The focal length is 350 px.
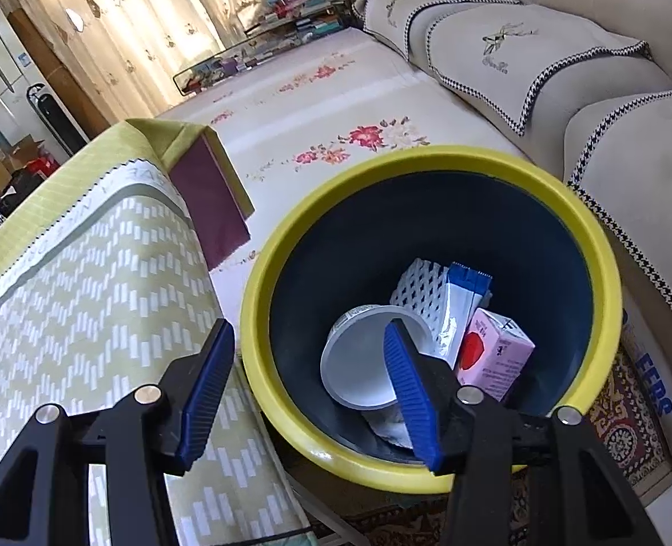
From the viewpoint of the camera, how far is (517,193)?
22.2 cm

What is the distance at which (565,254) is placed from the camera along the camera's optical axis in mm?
197

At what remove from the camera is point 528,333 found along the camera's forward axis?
9.75 inches

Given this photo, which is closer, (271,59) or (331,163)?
(331,163)

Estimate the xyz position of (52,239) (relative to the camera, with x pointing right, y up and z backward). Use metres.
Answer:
(-0.299, 0.029, -0.283)

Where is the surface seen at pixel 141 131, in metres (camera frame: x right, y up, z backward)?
(-0.249, 0.180, -0.376)

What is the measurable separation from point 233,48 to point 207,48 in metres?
0.317

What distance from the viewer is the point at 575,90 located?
550mm

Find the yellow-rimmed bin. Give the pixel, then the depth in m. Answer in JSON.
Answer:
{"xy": [592, 233], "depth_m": 0.167}

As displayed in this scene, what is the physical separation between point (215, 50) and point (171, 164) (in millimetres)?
2441

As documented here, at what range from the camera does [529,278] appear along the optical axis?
242 millimetres

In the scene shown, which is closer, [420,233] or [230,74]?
[420,233]

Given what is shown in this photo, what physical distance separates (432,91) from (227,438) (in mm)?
1307

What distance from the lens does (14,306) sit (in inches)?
9.46

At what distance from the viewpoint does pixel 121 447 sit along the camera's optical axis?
0.056 metres

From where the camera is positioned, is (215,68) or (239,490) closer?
(239,490)

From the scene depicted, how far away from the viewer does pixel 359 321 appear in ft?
0.895

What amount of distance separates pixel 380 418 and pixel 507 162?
234mm
